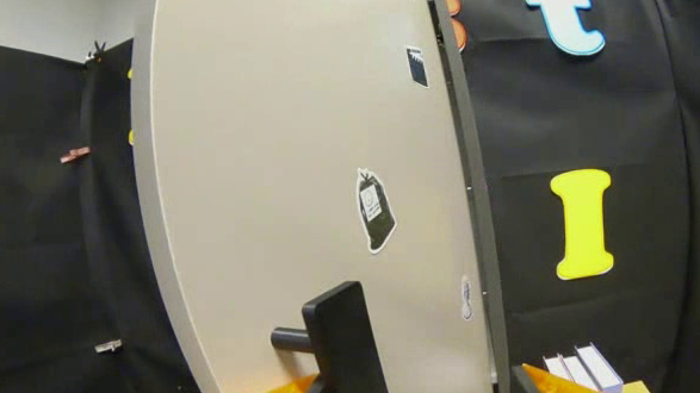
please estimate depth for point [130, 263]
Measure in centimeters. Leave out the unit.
96.5
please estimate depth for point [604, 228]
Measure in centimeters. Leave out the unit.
78.5
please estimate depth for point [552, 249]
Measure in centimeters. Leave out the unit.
82.5
